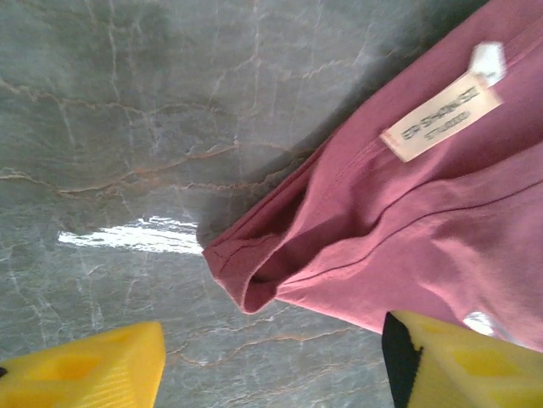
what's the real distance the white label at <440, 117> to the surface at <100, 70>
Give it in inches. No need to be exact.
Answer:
5 inches.
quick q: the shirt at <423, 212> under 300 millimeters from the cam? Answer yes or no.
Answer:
Yes.
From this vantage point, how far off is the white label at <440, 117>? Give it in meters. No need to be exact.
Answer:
0.13 meters.
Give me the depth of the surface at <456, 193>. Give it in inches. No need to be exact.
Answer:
6 inches.
